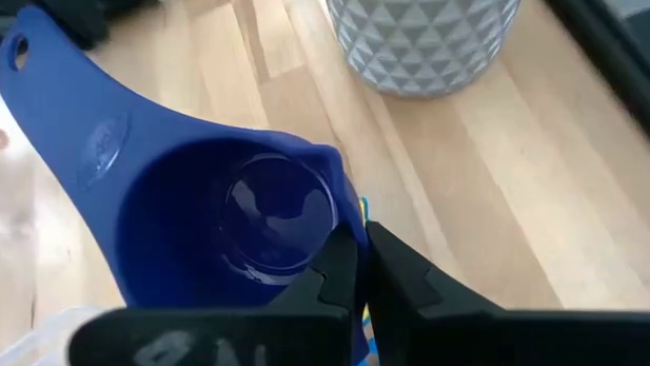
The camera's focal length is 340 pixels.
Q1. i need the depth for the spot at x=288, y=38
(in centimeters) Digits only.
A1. 30.9

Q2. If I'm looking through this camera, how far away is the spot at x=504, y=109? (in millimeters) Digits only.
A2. 249

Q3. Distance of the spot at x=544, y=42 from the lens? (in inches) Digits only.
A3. 10.1

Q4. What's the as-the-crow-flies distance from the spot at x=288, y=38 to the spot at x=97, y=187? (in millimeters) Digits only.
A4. 245

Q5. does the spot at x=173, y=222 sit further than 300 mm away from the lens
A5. nope

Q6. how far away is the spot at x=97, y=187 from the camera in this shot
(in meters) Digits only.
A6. 0.107

